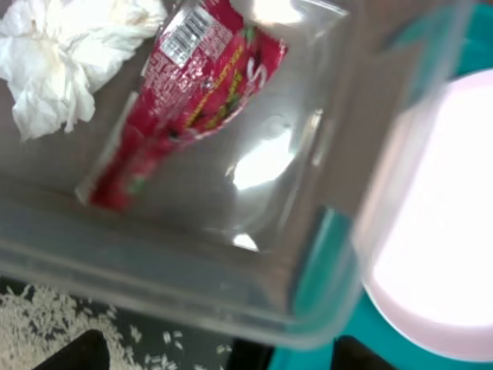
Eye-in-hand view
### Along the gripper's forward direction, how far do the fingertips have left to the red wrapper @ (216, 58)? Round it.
6 in

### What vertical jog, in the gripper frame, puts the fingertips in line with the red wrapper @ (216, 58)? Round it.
2 in up

